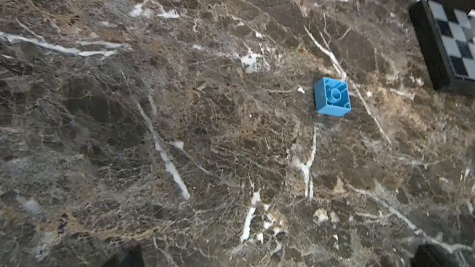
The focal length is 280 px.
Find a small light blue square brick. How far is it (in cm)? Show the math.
Position in the image: (332, 96)
Edges: (329, 78), (334, 115)
Span in pixels = sqrt((334 - 329)^2 + (115 - 78)^2) = 37 px
Actual span: about 4.0 cm
Distance = focal length * actual span / span in pixels = 280 * 4.0 / 37 = 30.3 cm
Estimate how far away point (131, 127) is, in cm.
22.8
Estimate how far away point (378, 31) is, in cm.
42.1
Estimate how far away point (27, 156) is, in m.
0.193
